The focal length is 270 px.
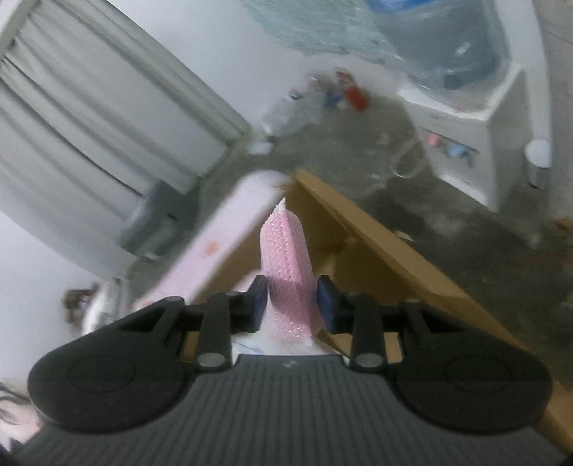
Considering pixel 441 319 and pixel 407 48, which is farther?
pixel 407 48

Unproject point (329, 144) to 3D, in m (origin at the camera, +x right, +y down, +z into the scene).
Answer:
(0.193, -0.392, 1.315)

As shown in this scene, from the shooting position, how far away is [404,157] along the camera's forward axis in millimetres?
964

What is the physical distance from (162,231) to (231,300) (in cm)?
178.3

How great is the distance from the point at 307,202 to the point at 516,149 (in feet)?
2.036

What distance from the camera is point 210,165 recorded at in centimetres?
216.2

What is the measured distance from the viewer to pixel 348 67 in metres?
1.125

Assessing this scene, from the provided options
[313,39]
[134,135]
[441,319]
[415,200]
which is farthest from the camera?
[134,135]

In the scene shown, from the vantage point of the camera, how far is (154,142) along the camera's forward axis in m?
1.892

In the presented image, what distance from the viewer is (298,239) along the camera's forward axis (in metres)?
0.136

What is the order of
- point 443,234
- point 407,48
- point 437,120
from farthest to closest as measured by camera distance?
1. point 443,234
2. point 437,120
3. point 407,48

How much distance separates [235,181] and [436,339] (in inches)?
70.54

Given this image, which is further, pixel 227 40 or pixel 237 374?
pixel 227 40

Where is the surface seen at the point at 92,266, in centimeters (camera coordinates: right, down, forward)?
(-201.0, 44.5, 212.8)

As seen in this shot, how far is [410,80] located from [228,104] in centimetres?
172.8

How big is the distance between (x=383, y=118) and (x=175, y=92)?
4.972 ft

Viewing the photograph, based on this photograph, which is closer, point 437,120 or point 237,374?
point 237,374

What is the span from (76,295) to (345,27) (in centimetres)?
313.1

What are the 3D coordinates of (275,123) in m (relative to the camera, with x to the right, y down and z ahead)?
(-0.101, -0.637, 1.647)

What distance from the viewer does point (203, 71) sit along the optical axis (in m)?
1.509

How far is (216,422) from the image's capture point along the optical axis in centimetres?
3.8

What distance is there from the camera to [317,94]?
4.708 feet

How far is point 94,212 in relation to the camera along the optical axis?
1.981 m
